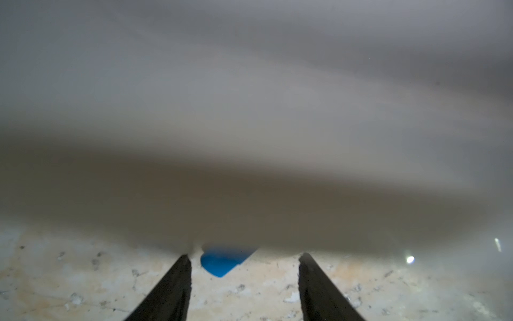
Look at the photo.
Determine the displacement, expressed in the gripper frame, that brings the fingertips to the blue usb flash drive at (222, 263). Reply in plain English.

About 1.7 centimetres to the left, 0.6 centimetres down and 0.4 centimetres forward.

